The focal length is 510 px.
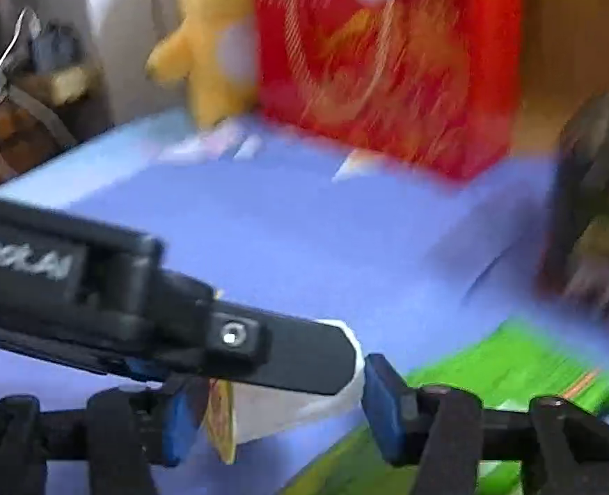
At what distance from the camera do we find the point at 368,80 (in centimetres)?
38.1

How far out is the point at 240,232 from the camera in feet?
1.07

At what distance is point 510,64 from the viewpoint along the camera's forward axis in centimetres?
37.8

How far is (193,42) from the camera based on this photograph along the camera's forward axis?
0.48m

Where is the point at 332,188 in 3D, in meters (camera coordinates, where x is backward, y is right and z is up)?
(-0.364, 0.020, 0.042)

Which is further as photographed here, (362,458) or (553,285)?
(553,285)

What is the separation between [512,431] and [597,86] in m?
0.40

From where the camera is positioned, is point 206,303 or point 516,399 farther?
point 516,399

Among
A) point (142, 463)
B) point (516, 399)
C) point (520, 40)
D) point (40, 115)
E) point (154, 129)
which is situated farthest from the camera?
point (40, 115)

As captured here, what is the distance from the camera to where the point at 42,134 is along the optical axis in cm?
59.4

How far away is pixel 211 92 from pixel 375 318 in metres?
0.34

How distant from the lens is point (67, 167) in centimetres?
45.9

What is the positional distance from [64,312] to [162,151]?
0.39 metres

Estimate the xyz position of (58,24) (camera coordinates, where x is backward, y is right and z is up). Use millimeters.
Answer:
(-583, -322, 294)

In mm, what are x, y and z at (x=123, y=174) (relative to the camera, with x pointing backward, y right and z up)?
(-423, -154, 63)

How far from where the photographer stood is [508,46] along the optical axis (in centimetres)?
36.4

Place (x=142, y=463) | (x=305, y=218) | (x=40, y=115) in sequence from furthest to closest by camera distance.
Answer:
(x=40, y=115)
(x=305, y=218)
(x=142, y=463)

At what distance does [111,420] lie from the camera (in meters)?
0.08

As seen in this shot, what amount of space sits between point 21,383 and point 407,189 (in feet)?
0.90

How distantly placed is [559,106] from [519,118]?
0.04 m

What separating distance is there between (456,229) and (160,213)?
202 millimetres

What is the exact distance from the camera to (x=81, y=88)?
1.948 ft
